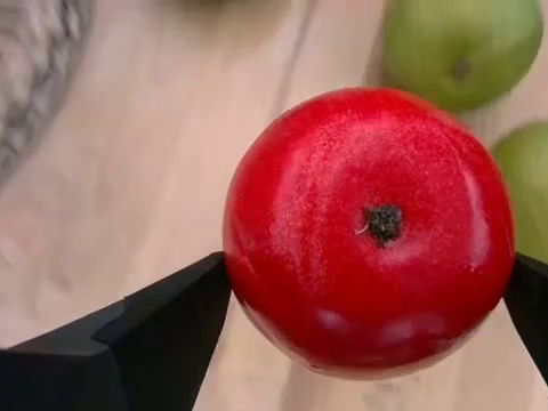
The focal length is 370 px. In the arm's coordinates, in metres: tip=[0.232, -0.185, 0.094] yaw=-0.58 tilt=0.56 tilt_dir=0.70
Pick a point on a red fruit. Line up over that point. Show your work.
Red fruit: pixel (369, 222)
Where the gripper would land: (364, 273)
Offset right in the picture ≈ -0.006 m
Offset up in the picture ≈ 0.011 m
Picture right, in the arm's axes = (cos(yaw), sin(yaw)) = (cos(-0.58), sin(-0.58)) = (0.836, -0.548)
Picture up, in the arm's axes = (-sin(yaw), cos(yaw)) = (0.548, 0.836)
Move = offset right · picture right + offset up · picture up = -0.006 · (0.836, -0.548) + 0.011 · (0.548, 0.836) = (0.001, 0.012) m
Target = tip + move = (0.232, -0.185) + (0.001, 0.012) = (0.233, -0.173) m
Length of the move = √(0.001² + 0.012²) = 0.012 m
Lined up already (within 0.02 m)? 0.012 < 0.02, so yes
